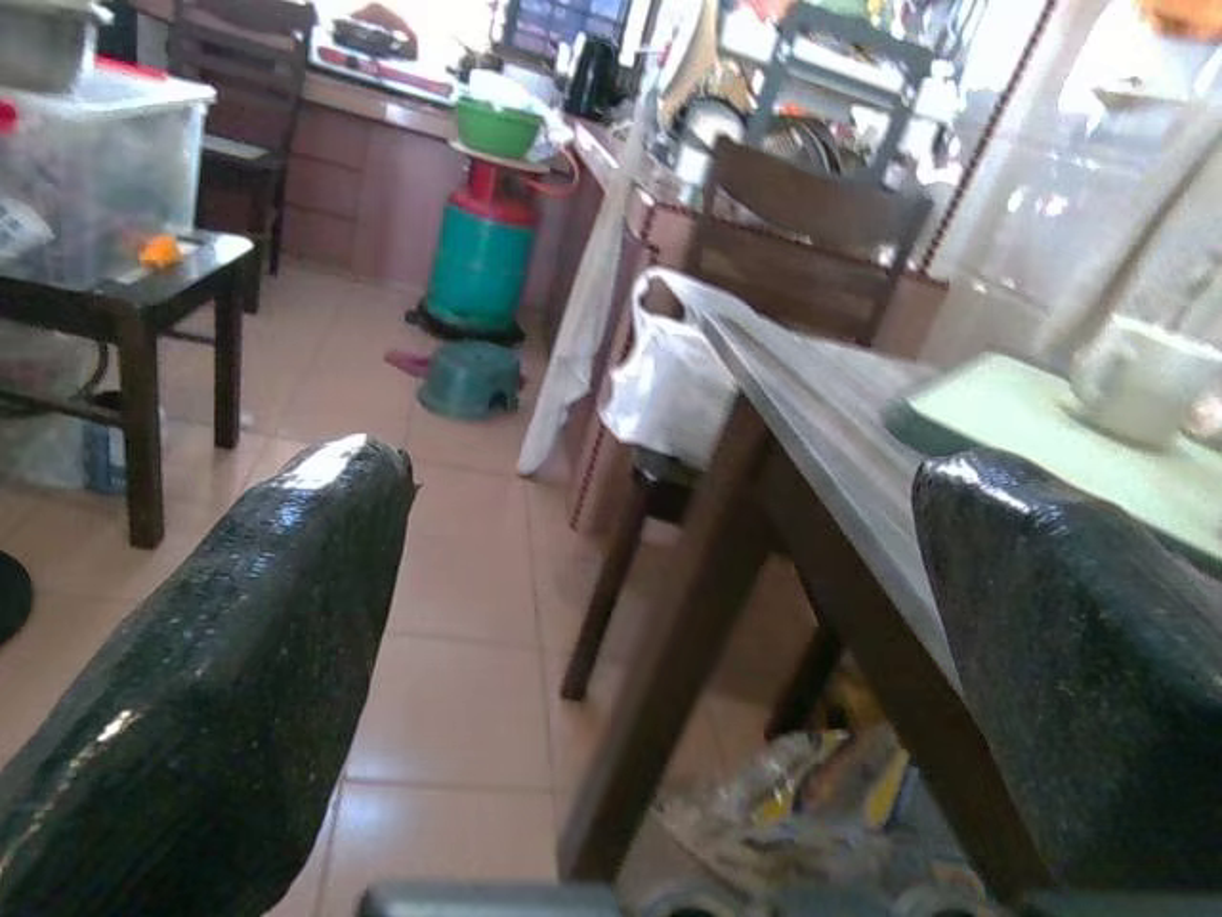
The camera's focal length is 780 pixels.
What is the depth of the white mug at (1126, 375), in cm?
57.5
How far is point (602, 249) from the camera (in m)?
1.52
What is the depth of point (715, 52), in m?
1.27
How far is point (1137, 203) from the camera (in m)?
1.02
